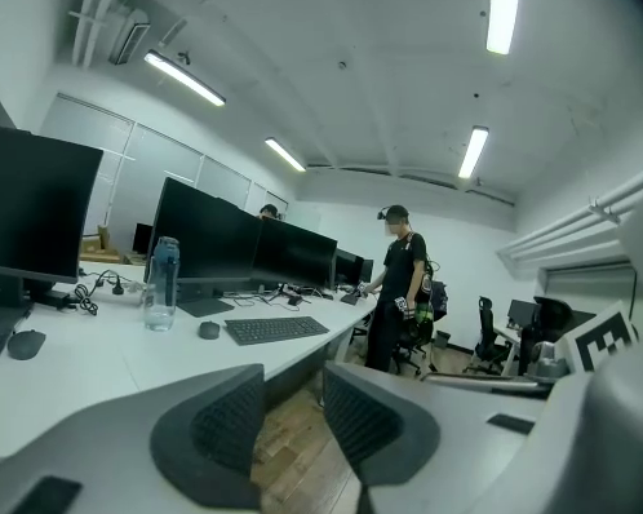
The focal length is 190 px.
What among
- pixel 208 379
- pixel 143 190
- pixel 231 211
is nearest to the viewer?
pixel 208 379

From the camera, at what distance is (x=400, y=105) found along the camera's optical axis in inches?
95.63

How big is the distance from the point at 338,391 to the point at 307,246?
1160 millimetres

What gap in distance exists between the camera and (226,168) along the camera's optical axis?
312.4cm

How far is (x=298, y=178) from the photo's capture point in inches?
197.69

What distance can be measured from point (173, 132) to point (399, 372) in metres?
4.590

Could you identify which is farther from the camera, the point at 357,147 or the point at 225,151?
the point at 357,147

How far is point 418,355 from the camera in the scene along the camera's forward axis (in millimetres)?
2812

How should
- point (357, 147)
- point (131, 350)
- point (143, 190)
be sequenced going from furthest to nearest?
point (357, 147) → point (143, 190) → point (131, 350)

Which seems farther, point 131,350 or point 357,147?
point 357,147

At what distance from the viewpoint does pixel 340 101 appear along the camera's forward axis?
271.9 cm

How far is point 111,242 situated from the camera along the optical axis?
1.702m

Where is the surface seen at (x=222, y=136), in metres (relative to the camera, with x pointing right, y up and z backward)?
(-1.651, 2.172, -2.872)

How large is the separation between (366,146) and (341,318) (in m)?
3.827

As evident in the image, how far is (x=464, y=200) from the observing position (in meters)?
3.812

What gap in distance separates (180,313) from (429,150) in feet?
13.912

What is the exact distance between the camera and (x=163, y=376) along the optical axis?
0.258m

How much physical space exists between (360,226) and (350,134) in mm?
1940

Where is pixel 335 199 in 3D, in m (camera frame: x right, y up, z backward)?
(0.351, 1.421, -4.797)

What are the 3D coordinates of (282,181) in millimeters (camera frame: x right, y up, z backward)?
(-904, 1828, -4474)

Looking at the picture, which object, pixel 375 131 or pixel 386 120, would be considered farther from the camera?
pixel 375 131

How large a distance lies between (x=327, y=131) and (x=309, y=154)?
1064mm

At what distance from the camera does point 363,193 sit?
459.8cm
